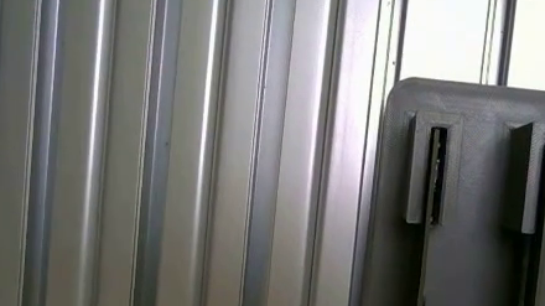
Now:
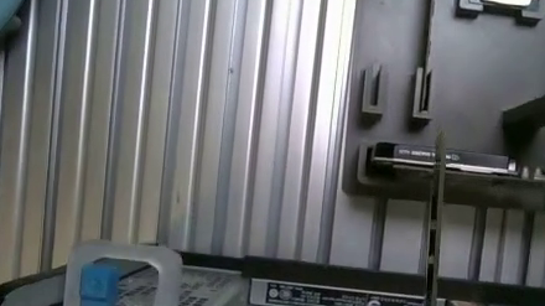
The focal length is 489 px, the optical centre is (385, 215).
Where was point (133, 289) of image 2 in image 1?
out of view
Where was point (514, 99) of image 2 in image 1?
out of view
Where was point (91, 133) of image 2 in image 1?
out of view
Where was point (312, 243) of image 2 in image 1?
out of view
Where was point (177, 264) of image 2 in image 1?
out of view
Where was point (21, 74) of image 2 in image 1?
out of view
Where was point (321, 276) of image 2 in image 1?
out of view
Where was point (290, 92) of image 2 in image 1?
out of view
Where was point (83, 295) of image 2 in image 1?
out of view
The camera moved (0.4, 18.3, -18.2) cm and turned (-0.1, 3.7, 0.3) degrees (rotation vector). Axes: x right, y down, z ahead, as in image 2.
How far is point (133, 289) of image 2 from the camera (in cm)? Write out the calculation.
Same point in image 1: out of view, so can't triangulate
Depth ≈ 27.5 cm
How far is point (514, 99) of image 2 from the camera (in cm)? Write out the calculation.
Same point in image 1: out of view, so can't triangulate
Depth ≈ 37.1 cm
